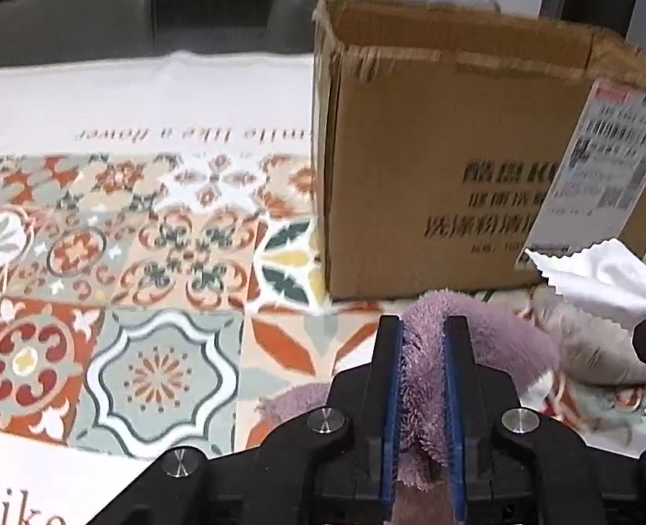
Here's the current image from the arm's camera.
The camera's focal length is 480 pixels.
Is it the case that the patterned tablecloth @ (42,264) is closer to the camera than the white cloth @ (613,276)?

no

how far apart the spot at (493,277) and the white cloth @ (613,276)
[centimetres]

12.0 cm

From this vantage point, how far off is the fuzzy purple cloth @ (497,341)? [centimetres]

12.9 cm

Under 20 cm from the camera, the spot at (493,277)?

no

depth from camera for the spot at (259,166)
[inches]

16.0 in

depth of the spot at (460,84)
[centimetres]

19.5 cm

